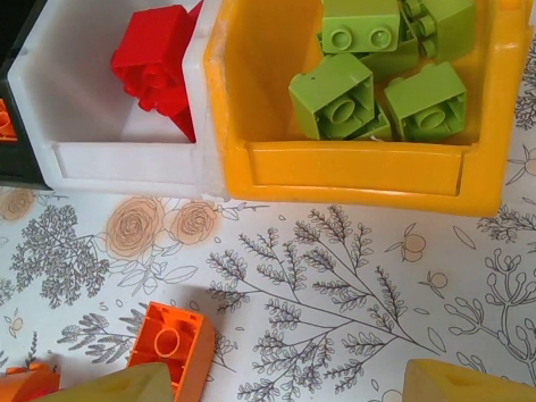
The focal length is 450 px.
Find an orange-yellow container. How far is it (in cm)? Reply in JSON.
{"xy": [262, 42], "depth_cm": 21.3}
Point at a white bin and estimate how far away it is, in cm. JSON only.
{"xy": [58, 70], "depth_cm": 24.8}
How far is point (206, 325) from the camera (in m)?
0.205
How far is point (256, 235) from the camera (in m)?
0.235
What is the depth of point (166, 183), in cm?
22.5
